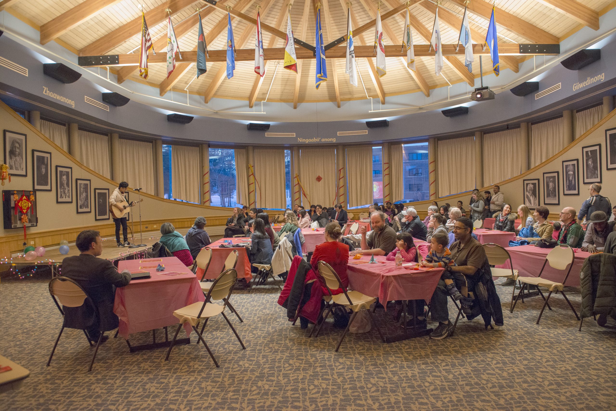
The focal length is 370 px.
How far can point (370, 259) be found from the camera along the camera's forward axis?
449 centimetres

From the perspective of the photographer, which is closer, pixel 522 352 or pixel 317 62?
pixel 522 352

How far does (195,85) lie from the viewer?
512 inches

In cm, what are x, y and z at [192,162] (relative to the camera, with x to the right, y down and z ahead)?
(-446, -166, 1415)

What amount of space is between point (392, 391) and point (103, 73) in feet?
37.7

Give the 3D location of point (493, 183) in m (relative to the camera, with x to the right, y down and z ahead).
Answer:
(6.53, -0.78, 12.91)

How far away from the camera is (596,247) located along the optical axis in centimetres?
471

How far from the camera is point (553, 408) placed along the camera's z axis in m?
2.54

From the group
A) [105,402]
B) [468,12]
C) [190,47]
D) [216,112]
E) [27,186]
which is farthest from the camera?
[216,112]

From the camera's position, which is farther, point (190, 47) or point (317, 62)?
point (190, 47)

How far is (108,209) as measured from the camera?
10500 millimetres

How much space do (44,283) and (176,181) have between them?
7.29m

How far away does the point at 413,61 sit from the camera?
823 centimetres

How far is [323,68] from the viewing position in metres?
8.48

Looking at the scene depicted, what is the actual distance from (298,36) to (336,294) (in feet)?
31.1

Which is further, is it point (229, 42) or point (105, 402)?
point (229, 42)

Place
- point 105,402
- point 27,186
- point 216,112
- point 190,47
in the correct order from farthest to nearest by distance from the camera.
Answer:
point 216,112
point 190,47
point 27,186
point 105,402

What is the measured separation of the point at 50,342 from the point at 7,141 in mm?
5112

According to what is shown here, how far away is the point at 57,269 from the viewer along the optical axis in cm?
689

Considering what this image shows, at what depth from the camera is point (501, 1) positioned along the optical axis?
28.6 ft

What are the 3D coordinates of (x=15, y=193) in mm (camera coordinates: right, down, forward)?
(-5737, -226, 7168)

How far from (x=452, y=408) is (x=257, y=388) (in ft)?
4.81

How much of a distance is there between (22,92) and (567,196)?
12.8m
